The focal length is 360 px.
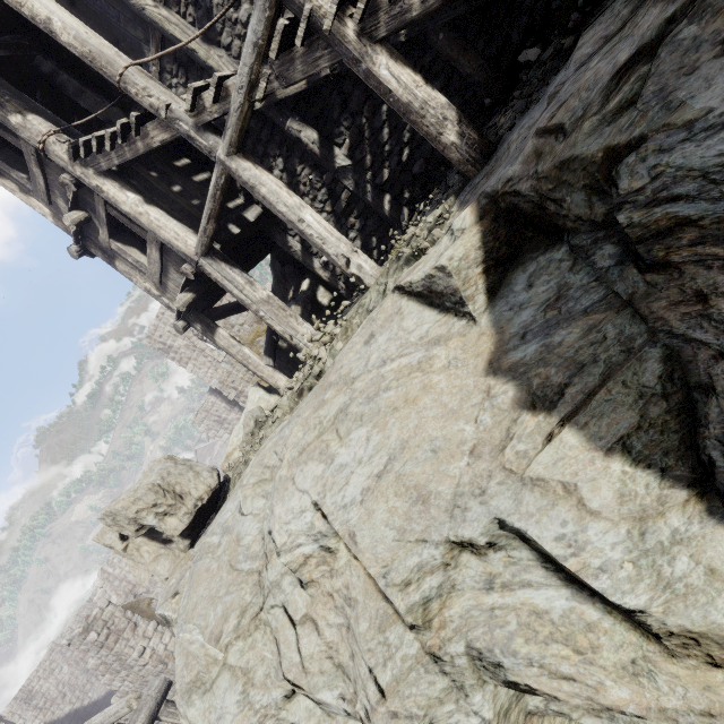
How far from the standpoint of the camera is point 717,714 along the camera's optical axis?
5.76ft

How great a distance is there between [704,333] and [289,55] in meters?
5.04

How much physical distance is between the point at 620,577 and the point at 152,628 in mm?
19140

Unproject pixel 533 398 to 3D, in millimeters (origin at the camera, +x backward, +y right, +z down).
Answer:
(-2711, 1283, 275)

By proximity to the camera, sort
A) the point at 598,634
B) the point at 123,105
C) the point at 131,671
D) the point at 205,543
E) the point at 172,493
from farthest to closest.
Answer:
the point at 131,671
the point at 123,105
the point at 172,493
the point at 205,543
the point at 598,634

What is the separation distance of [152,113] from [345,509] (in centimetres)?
669

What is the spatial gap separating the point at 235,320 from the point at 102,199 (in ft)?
45.0

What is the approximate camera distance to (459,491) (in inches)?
108

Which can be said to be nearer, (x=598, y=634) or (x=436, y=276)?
(x=598, y=634)

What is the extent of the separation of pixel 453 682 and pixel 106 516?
6.96m

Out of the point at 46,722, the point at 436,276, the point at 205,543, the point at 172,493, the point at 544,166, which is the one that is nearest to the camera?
the point at 544,166

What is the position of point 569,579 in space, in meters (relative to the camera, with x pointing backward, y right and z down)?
(-2.29, 1.32, 1.38)

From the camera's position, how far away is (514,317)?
315cm

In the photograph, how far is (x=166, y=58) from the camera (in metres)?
7.04

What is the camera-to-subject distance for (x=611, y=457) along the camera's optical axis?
2.20 metres

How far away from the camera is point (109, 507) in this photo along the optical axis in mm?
6867

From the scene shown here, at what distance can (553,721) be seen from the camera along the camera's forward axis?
274 centimetres

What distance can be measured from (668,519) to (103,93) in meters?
11.7

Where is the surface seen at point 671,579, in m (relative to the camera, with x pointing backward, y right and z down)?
(-1.86, 1.59, 1.12)

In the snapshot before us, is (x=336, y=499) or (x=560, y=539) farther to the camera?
(x=336, y=499)

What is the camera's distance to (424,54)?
5.57 metres

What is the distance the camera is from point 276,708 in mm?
4207

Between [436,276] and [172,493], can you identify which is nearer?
[436,276]
